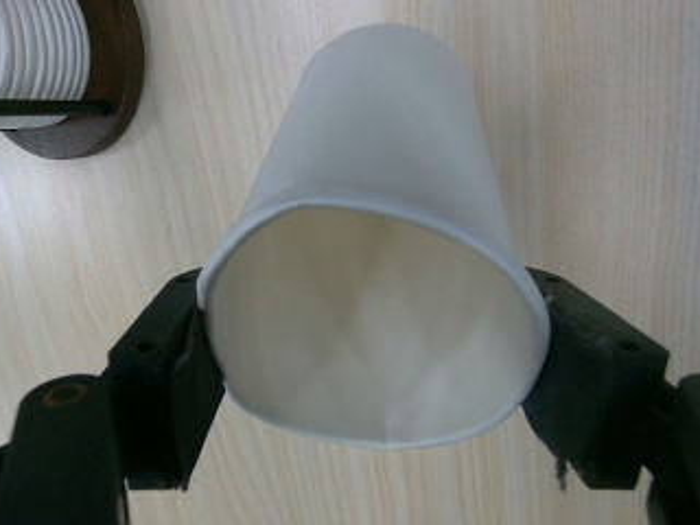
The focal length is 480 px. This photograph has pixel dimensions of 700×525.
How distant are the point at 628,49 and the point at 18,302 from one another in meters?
0.341

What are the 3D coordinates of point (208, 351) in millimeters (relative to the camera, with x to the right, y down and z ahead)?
(-26, 16, 85)

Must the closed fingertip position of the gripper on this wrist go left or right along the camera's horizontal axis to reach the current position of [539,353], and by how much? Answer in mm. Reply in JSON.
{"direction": "right", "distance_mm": 30}

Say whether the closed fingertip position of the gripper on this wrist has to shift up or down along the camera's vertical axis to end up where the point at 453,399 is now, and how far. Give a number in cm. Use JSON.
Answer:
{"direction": "down", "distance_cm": 1.9}

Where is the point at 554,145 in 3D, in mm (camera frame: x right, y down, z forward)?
(77, -44, 182)

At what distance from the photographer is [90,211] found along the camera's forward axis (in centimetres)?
25.0

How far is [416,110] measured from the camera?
95 millimetres

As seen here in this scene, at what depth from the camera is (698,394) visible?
2.65 inches

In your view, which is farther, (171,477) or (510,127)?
(510,127)

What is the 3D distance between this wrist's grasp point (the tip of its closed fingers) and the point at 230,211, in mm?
133

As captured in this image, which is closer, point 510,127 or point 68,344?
point 510,127

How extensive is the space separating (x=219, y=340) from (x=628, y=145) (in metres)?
0.163

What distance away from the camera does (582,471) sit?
77 mm

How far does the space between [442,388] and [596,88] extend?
137mm

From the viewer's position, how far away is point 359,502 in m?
0.255

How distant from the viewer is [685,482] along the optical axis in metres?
0.063

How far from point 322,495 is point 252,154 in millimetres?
186

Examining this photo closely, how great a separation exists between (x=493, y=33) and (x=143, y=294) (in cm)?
21.1

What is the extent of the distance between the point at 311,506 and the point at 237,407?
70mm

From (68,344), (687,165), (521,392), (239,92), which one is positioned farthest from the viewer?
(68,344)

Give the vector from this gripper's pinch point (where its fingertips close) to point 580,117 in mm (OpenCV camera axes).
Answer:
(81, -61, 64)

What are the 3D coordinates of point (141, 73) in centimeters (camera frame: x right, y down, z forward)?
(-9.8, -8.9, 21.7)

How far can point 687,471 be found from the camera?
61 millimetres

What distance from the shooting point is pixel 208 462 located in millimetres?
278

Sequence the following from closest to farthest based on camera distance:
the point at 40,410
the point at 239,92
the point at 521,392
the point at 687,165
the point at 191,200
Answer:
the point at 40,410
the point at 521,392
the point at 687,165
the point at 239,92
the point at 191,200

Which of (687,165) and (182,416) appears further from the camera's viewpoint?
(687,165)

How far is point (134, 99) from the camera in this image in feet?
0.723
